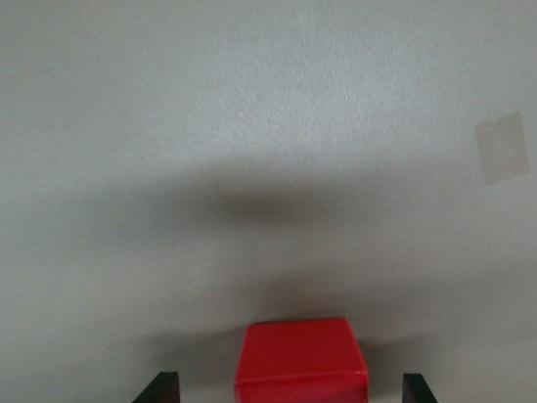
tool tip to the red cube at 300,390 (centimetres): 2.9
